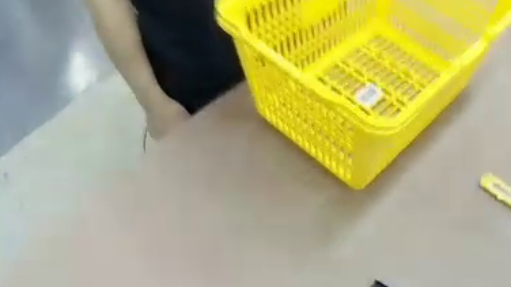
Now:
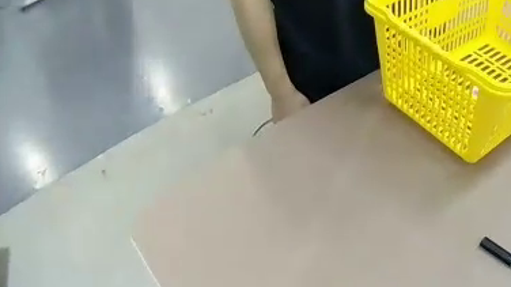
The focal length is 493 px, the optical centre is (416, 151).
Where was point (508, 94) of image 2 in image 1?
[389, 132]
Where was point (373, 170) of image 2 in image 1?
[246, 207]
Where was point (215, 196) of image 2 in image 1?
[81, 252]
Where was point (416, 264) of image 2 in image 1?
out of view
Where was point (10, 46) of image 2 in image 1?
out of view
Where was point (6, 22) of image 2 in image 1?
out of view
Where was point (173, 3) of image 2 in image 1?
out of view
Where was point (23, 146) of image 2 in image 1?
out of view
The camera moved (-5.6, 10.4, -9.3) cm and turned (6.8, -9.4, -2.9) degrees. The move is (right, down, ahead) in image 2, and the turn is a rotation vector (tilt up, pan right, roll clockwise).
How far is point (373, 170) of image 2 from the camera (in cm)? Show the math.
Match in image 1: (246, 207)
Lens distortion: too large to triangulate
Depth ≈ 68.7 cm
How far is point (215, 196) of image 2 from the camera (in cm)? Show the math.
Match in image 1: (81, 252)
Lens distortion: too large to triangulate
Depth ≈ 62.5 cm
